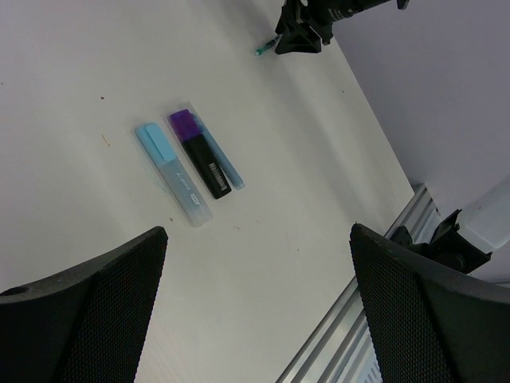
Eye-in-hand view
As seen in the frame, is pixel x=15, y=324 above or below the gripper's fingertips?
below
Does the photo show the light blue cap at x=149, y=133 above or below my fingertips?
above
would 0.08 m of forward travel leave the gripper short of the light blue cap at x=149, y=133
yes
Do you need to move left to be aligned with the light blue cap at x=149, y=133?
yes
